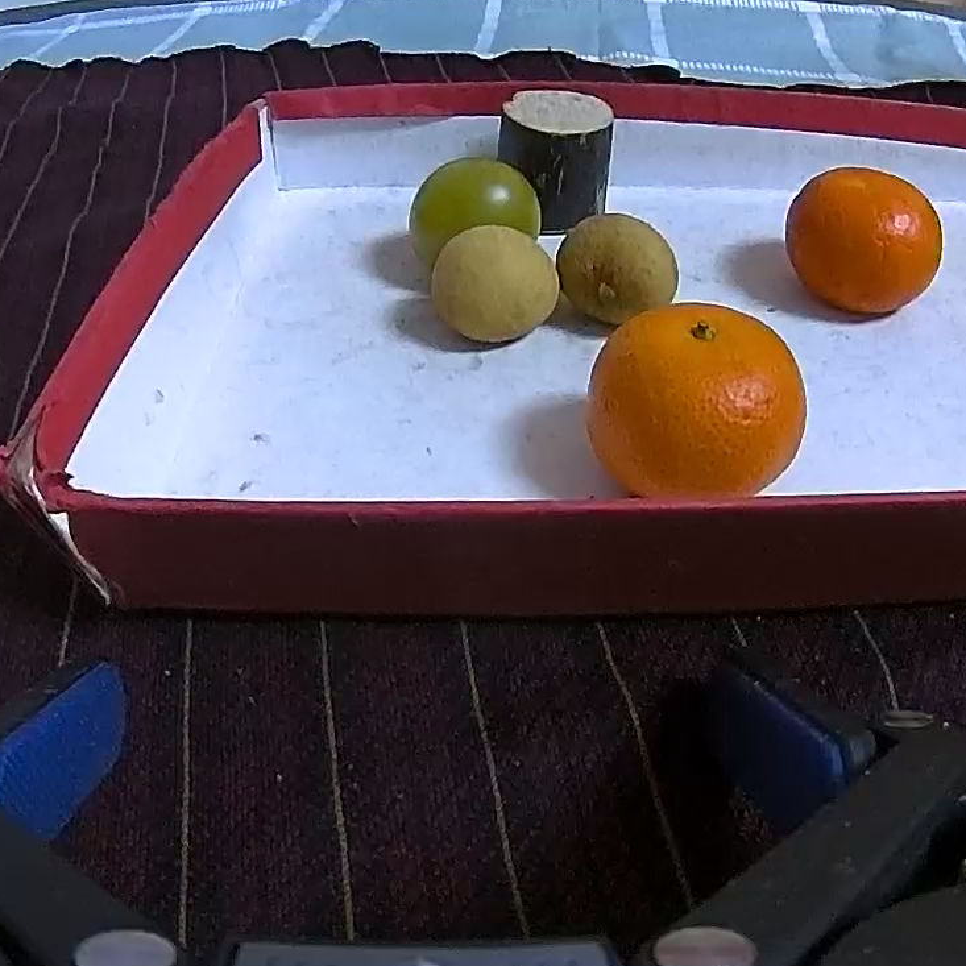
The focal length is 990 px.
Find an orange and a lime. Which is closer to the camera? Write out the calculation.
Orange: at (693, 393), depth ≈ 17.3 cm
Lime: at (475, 191), depth ≈ 24.8 cm
Depths: 17.3 < 24.8
Closer to the camera: orange
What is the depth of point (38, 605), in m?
0.18
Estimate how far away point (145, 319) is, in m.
0.22
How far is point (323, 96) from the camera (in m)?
0.30
